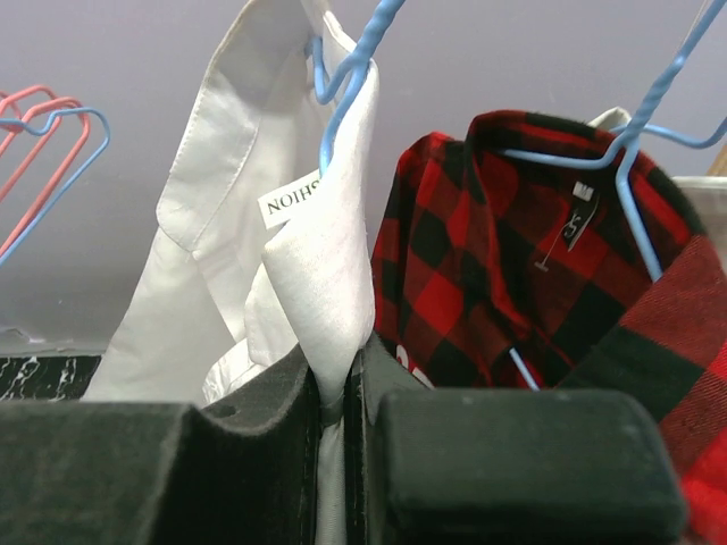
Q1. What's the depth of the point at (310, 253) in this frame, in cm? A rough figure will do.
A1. Somewhere near 9 cm.

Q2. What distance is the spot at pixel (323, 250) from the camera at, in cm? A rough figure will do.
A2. I'd say 9 cm.

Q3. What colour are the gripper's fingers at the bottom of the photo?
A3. The gripper's fingers are black.

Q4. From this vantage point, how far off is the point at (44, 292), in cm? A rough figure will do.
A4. About 62 cm.

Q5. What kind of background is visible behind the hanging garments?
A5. A plain grey wall

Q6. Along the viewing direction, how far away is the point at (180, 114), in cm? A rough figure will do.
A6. Roughly 47 cm.

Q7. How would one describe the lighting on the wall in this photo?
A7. Fairly dim and even

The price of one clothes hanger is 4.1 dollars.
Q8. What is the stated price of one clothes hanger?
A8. 4.1 dollars

